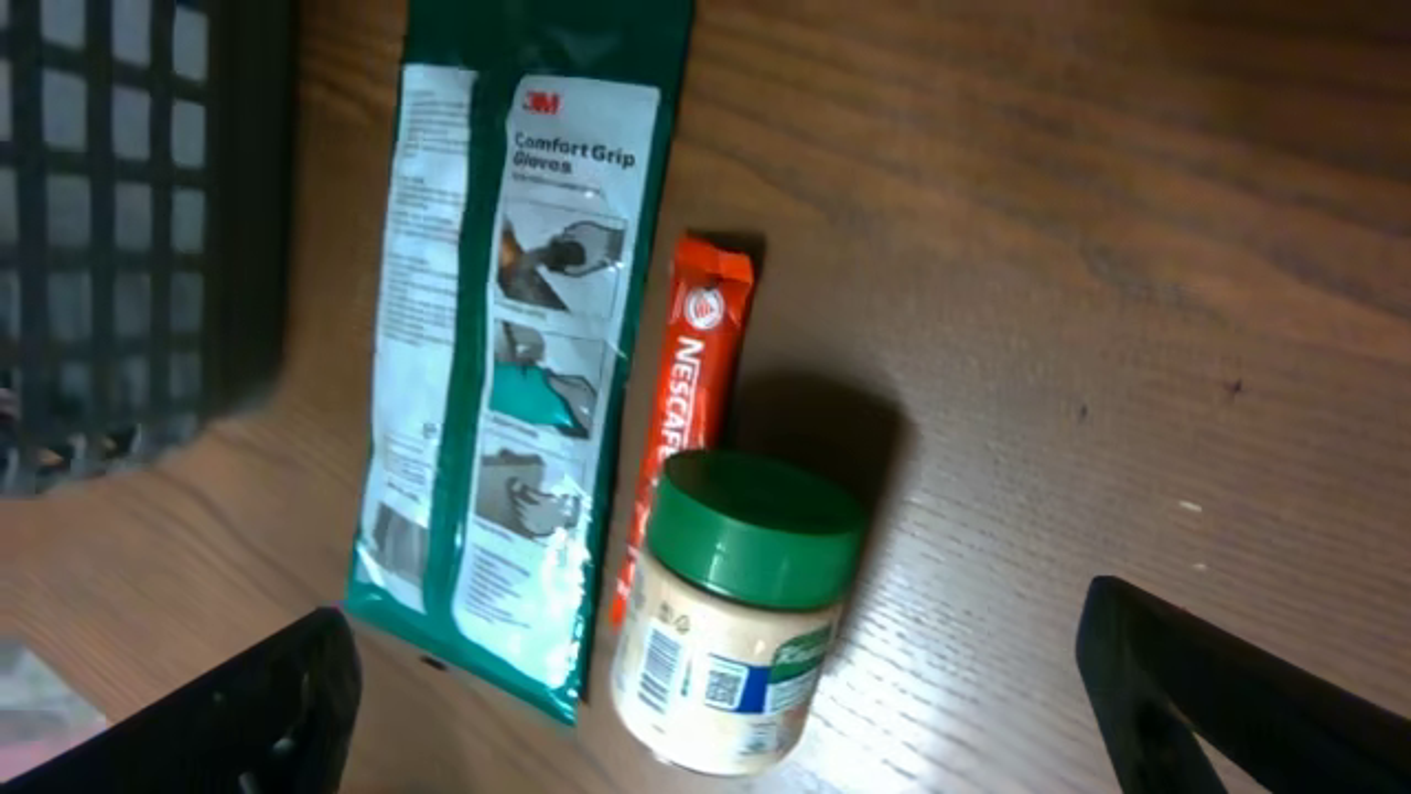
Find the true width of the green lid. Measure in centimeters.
6.1cm
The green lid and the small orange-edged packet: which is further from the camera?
the small orange-edged packet
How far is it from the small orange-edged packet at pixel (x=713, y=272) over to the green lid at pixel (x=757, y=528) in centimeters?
9.8cm
